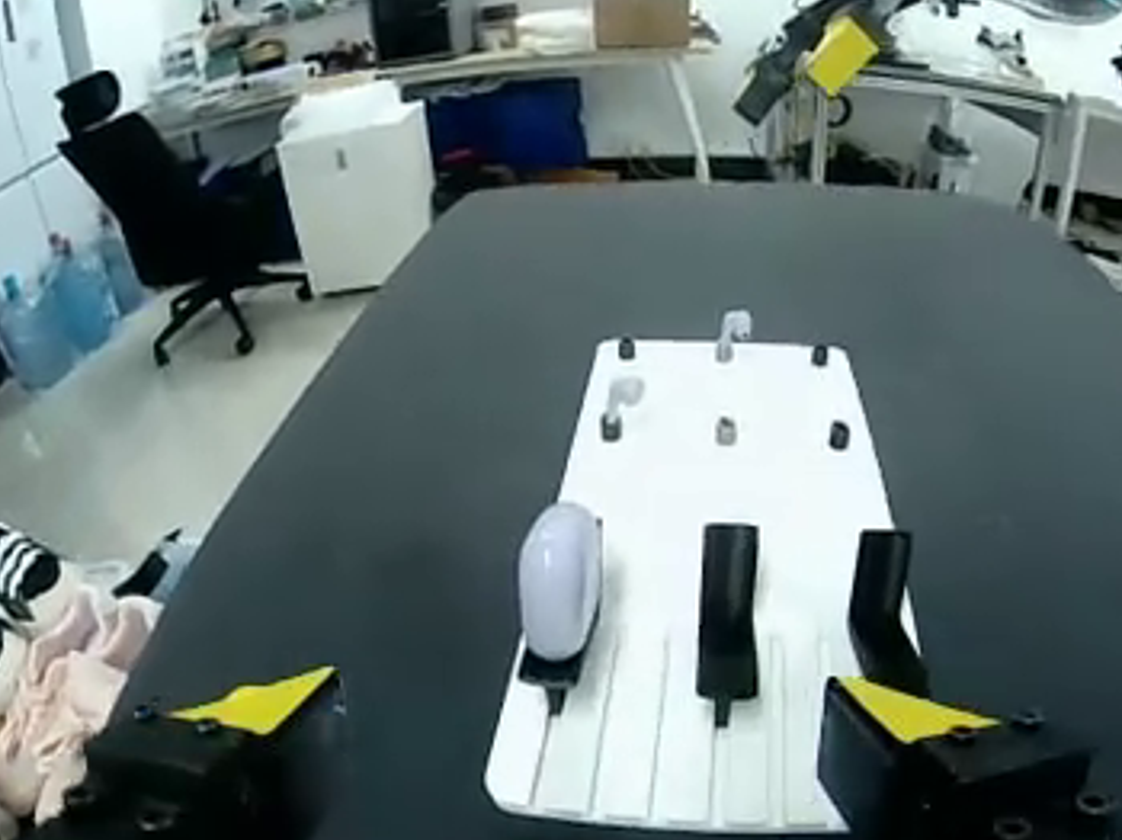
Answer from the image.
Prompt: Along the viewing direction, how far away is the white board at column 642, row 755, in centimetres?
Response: It's about 22 centimetres away.

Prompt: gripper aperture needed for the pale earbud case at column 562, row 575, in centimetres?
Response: 3 centimetres

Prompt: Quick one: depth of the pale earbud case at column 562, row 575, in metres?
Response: It's roughly 0.22 metres from the lens.

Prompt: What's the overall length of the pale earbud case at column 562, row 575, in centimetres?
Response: It measures roughly 6 centimetres.

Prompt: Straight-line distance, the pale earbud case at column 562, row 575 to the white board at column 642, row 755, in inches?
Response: It comes to 3 inches.

